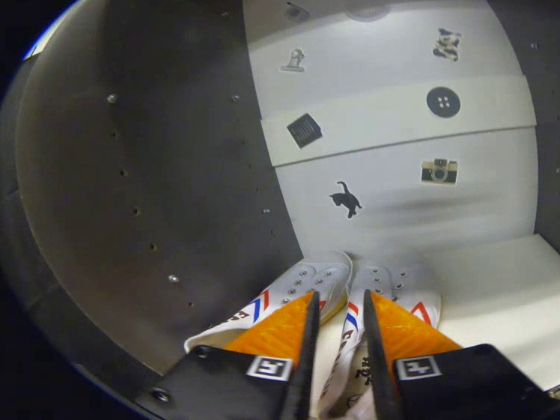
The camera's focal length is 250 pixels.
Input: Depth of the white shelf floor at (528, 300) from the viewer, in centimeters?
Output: about 11.7 cm
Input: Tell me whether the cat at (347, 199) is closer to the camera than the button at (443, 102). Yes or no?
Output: no
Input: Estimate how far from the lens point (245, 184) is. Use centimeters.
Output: about 27.6 cm
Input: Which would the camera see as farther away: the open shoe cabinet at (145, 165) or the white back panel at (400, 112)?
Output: the white back panel
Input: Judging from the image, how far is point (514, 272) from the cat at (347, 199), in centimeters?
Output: about 22.6 cm
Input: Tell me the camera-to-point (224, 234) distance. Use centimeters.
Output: about 23.6 cm
